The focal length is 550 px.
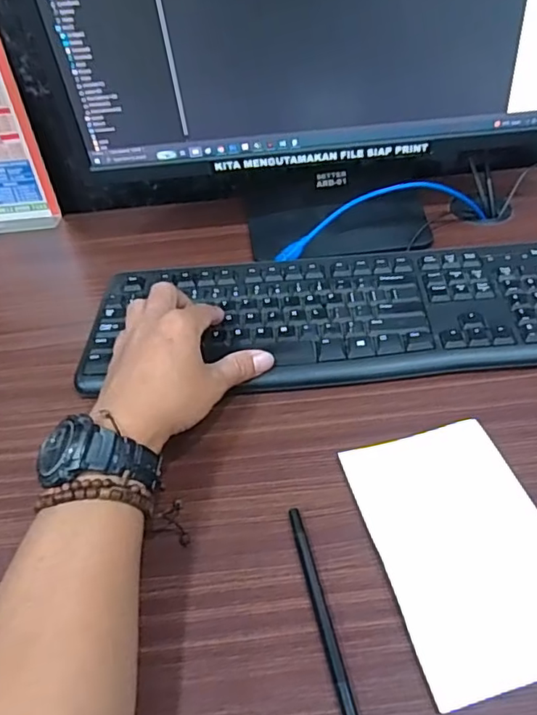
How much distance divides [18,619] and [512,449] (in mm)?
308

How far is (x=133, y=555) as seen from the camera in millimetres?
309

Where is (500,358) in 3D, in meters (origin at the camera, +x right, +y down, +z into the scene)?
(0.184, 0.001, 0.428)

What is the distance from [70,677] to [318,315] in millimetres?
309

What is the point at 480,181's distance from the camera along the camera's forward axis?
0.58 metres

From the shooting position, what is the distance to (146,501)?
32.3cm

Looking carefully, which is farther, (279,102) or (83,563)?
(279,102)

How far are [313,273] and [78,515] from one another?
0.984 ft

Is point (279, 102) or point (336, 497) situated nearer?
point (336, 497)

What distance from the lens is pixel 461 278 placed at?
48.2 centimetres

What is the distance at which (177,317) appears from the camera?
0.39 metres

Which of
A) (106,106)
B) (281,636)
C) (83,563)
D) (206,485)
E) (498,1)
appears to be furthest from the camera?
(106,106)

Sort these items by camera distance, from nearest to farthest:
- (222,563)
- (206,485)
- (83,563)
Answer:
(83,563), (222,563), (206,485)

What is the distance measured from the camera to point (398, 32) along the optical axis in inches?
18.76

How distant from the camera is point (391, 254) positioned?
51.8 centimetres

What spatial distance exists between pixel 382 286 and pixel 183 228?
0.881ft

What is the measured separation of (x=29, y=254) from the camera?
0.64 metres

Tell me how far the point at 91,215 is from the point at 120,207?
0.122 ft

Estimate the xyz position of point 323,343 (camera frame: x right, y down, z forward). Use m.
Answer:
(0.045, -0.012, 0.446)

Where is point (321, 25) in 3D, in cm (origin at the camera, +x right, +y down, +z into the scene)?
(4.7, -29.2, 47.5)

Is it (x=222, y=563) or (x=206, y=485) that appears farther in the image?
(x=206, y=485)

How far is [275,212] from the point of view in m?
0.61

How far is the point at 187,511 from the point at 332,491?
0.10 meters
